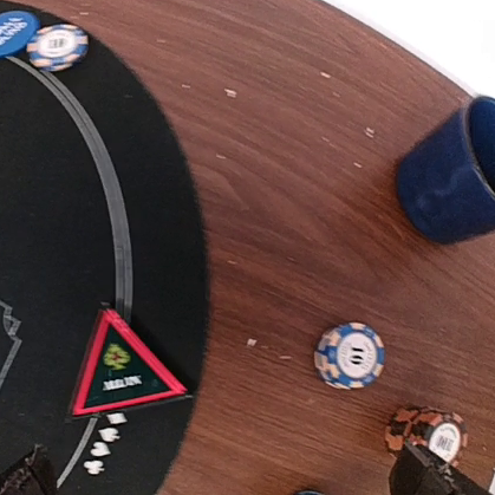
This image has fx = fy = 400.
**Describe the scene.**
A wooden-looking surface holds several poker chips and a dark blue cup. On the left is a black mat with a gray curved line, and a triangular marker lies on it near the mat's edge. Dark gripper parts show at the bottom of the view.

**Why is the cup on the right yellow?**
The cup on the right isn't yellow; it's dark blue.

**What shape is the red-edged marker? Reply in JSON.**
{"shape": "triangle"}

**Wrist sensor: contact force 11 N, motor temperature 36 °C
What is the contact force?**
The contact force is 11 N.

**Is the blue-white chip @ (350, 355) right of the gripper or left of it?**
Right.

